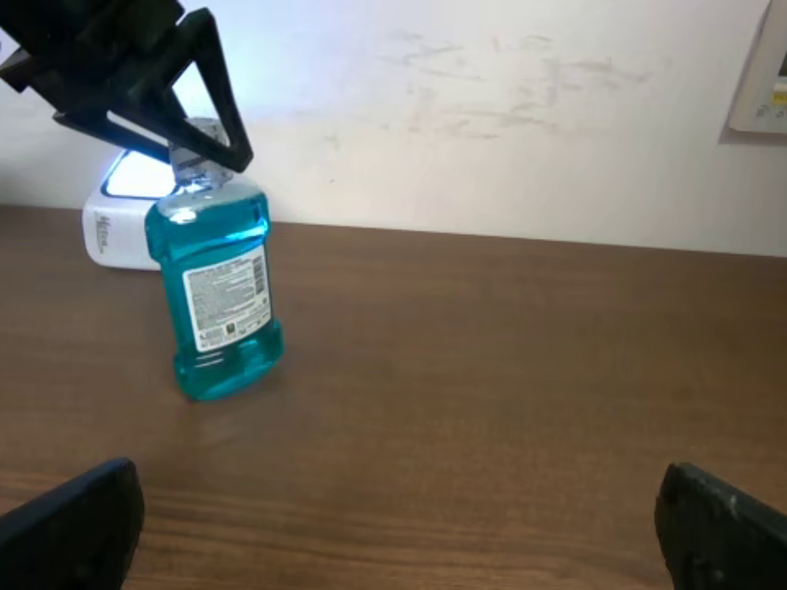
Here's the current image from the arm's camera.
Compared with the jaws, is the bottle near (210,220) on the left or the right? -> Left
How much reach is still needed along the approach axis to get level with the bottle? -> 220 mm
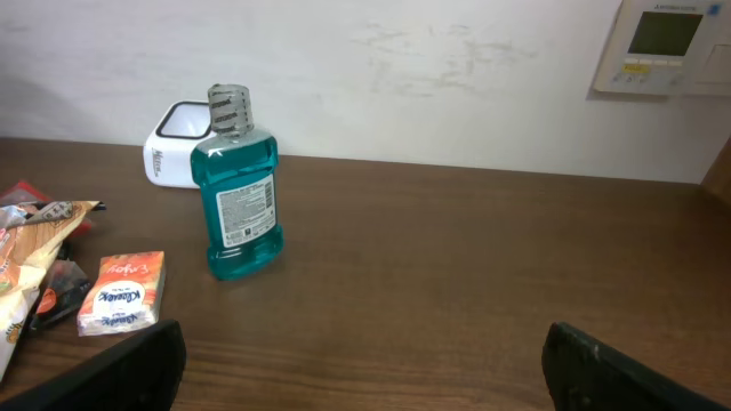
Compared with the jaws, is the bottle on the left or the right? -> Left
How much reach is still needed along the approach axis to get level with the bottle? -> 220 mm
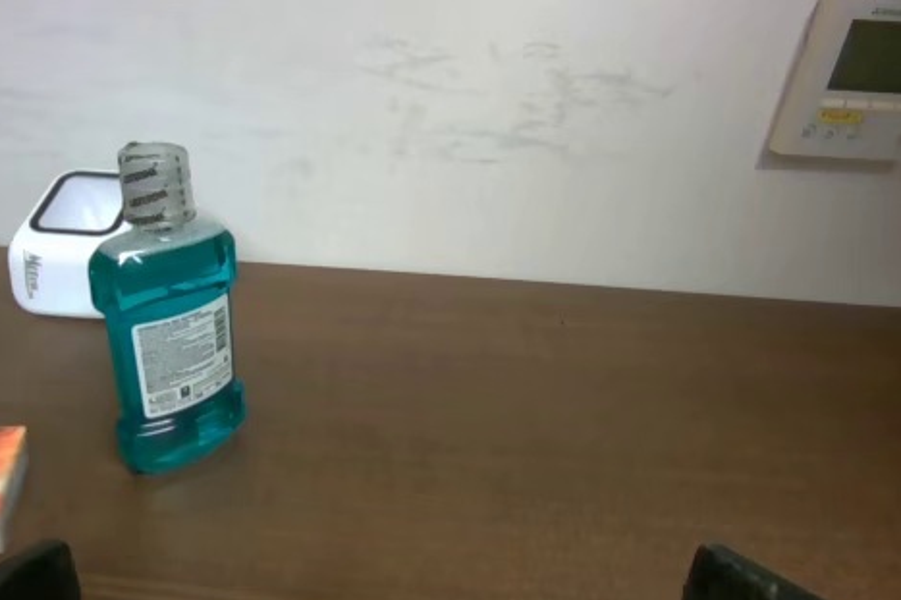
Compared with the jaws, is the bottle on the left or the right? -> Left
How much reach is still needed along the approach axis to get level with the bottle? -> 220 mm
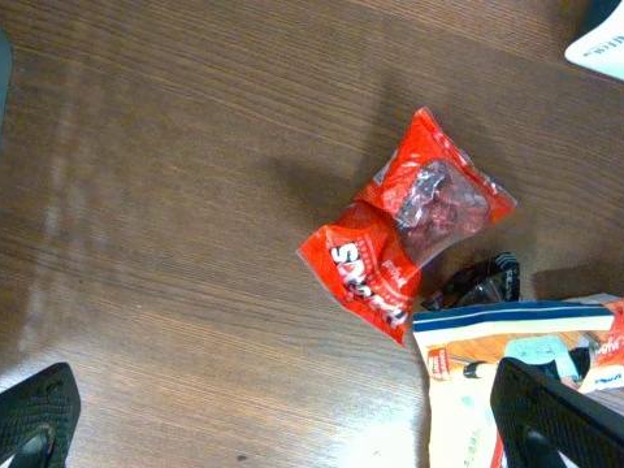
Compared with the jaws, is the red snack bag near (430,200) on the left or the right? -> Right
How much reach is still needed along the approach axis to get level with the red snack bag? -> 217 mm
